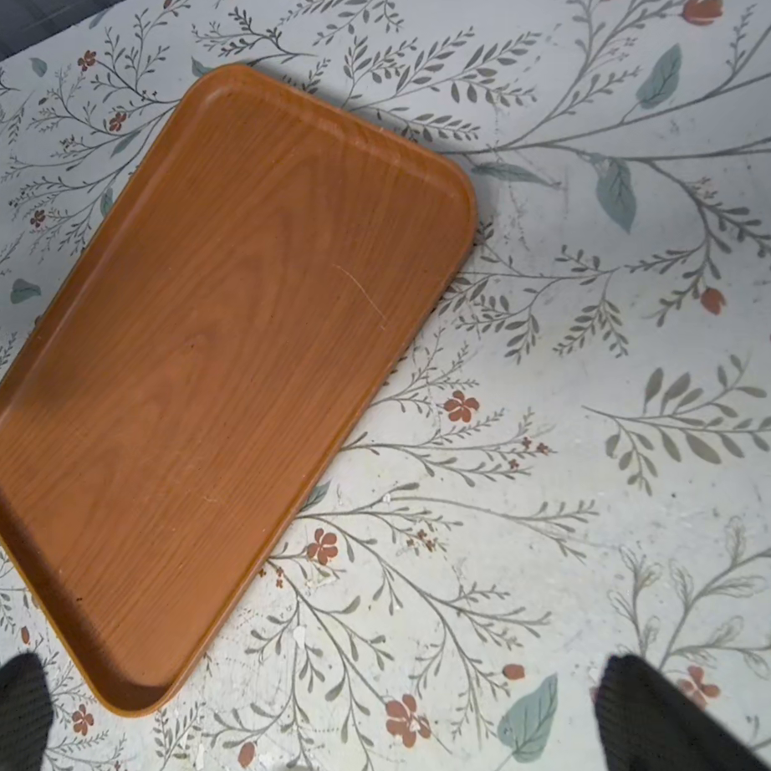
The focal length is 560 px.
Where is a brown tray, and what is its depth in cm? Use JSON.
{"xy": [265, 268], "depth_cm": 31.5}
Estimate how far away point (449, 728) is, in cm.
22.9
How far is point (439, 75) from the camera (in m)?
0.304
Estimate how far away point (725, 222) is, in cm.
23.1
